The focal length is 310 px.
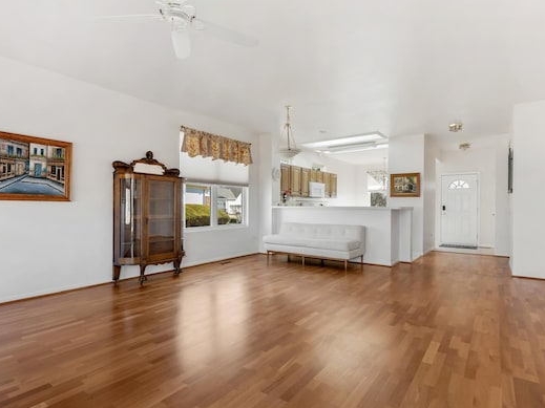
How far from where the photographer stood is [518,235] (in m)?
4.73

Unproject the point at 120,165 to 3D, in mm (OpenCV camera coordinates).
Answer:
(-2139, -548, 4474)

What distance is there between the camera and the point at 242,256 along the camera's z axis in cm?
663

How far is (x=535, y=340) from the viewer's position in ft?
8.34

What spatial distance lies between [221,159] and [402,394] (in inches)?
199

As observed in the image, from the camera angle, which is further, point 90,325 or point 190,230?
point 190,230

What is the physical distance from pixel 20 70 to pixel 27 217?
1674mm

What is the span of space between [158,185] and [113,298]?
174 cm

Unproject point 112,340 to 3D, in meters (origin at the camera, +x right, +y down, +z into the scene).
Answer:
(-1.30, 1.12, 2.60)

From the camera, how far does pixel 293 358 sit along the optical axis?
2271mm

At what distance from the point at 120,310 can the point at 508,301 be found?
14.3 ft

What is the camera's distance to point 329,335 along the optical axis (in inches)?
105

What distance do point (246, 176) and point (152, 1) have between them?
440 cm

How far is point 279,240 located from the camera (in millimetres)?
6101

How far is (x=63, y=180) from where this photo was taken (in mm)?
3982

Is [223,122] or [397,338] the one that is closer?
[397,338]

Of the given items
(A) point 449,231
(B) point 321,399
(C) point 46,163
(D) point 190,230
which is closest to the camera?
(B) point 321,399

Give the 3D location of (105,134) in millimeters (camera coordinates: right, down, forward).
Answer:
(-2317, -965, 4425)

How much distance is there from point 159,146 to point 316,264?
3.48 metres

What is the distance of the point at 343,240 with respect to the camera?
5.59 metres

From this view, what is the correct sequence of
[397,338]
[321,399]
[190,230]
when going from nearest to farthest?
[321,399], [397,338], [190,230]

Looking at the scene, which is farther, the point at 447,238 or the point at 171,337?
the point at 447,238

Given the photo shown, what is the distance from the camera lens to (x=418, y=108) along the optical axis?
492 cm
